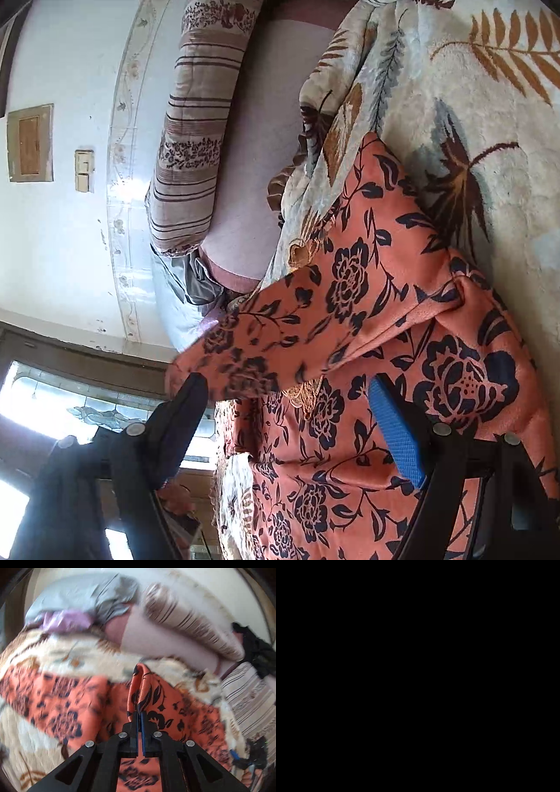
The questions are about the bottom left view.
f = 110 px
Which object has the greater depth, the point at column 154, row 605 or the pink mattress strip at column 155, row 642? The pink mattress strip at column 155, row 642 sits farther back.
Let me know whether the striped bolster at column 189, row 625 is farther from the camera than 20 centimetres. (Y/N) Y
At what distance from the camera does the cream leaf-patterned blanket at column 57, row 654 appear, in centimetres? The camera is 27.7 centimetres from the cream leaf-patterned blanket at column 57, row 654.
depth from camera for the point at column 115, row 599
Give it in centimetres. I'd estimate 36.0 centimetres.
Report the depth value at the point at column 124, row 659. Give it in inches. I'd say 15.6 inches.
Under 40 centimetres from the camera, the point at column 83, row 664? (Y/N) Y
